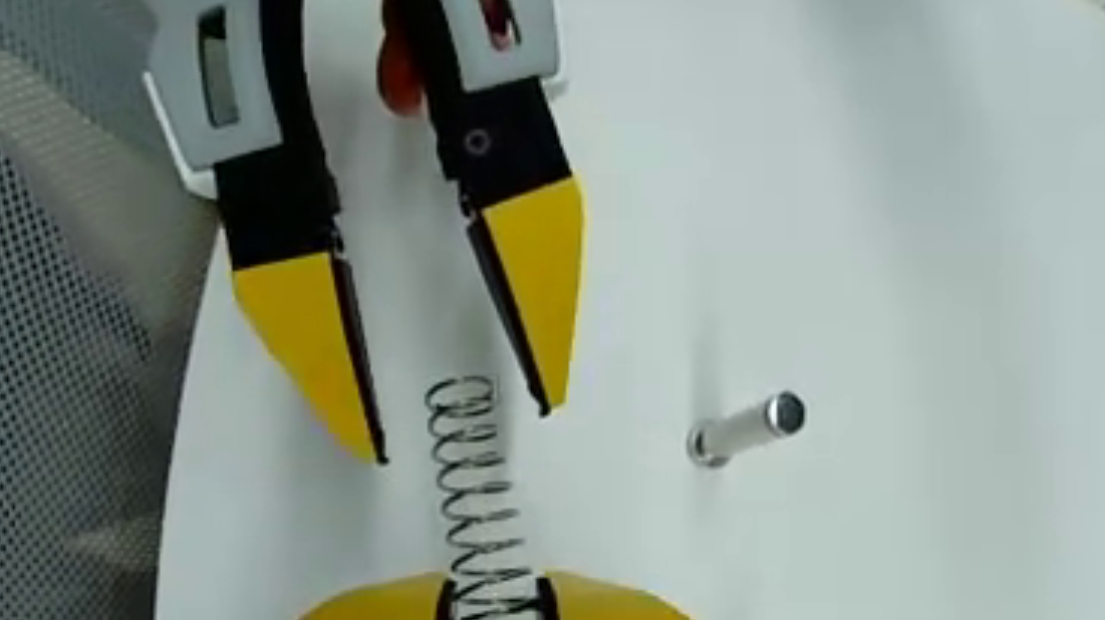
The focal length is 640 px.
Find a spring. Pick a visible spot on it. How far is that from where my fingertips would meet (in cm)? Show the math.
Where the fingertips would meet: at (490, 594), depth ≈ 12.5 cm
Spring: at (480, 522), depth ≈ 19.3 cm
Forward = object depth - fingertip depth = 19.3 - 12.5 = 6.8 cm
Right of the fingertips ≈ -0.1 cm
Down from the fingertips ≈ 0.7 cm
Distance = sqrt(forward^2 + right^2 + down^2) = sqrt(6.8^2 + (-0.1)^2 + 0.7^2) = 6.8 cm
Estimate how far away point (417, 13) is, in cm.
12.4
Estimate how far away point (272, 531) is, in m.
0.192
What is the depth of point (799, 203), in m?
0.240
